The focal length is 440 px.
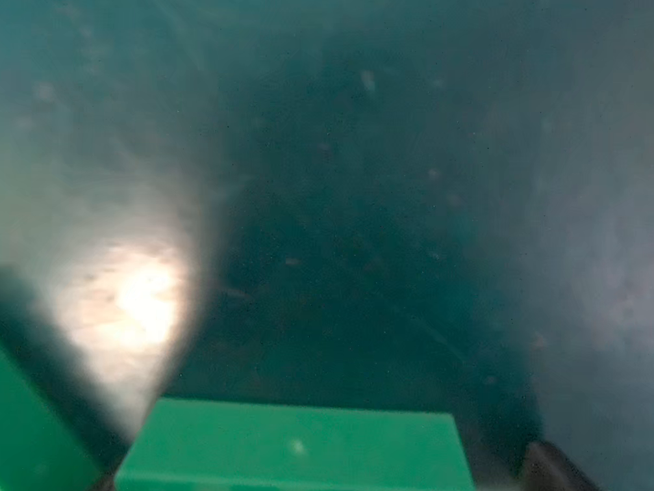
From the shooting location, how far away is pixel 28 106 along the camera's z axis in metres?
0.077

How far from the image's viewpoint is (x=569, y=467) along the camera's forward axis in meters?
0.085

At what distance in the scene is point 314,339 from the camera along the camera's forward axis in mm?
91

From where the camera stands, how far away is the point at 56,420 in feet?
0.311

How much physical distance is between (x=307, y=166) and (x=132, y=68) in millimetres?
34

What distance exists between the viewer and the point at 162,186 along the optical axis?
0.267 feet

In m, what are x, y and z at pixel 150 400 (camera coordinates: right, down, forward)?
(-0.039, 0.032, 0.097)

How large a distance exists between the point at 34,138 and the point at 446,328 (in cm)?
8.6

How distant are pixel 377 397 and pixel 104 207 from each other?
66mm

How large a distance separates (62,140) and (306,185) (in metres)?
0.045

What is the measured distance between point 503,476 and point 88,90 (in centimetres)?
11.4

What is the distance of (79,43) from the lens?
74 millimetres

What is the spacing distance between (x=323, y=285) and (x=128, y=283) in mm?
39

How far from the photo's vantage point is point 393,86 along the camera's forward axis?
2.94 inches

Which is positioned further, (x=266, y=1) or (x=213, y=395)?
(x=213, y=395)

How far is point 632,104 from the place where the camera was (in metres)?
0.075

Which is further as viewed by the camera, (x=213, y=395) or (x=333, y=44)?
(x=213, y=395)

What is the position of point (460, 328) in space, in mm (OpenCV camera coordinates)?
(27, 15, 89)

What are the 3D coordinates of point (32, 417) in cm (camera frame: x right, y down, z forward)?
(-6.0, 3.3, 9.0)

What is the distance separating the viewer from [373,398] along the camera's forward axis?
0.313ft
